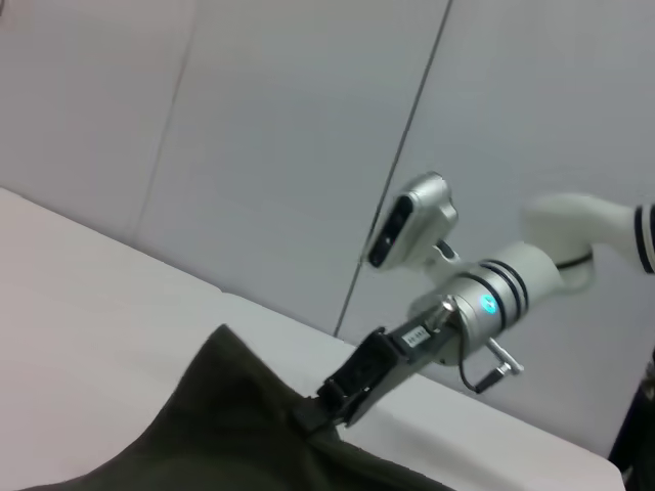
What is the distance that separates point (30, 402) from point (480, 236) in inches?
21.52

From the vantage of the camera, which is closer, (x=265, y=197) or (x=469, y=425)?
(x=469, y=425)

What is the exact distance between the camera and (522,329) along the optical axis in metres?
0.79

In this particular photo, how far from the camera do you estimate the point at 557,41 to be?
29.30 inches

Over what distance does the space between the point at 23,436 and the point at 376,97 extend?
588 mm

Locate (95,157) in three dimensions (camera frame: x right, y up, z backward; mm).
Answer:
(-352, 145, -983)

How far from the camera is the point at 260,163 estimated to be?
2.900ft

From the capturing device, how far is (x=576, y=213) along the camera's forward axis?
512 mm

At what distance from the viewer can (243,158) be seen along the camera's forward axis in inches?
35.16

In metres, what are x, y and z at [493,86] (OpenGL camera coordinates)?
(0.213, 0.200, -0.771)

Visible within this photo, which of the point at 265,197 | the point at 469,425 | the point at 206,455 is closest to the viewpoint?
the point at 206,455

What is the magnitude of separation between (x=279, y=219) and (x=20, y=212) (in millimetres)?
411

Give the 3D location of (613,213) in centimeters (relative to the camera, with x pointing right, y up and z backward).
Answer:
(23.3, 2.9, -50.2)

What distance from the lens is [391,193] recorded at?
0.82 meters

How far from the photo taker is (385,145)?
0.82 m

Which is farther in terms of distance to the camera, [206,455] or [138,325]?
[138,325]

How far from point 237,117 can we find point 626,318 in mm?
572

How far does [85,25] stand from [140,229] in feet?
1.07

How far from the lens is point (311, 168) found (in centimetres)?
85.7

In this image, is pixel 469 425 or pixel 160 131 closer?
pixel 469 425

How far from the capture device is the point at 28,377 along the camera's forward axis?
47.7 centimetres

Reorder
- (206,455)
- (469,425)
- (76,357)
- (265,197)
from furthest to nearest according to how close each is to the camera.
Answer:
(265,197)
(469,425)
(76,357)
(206,455)

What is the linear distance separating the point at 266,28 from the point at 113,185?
0.34 metres
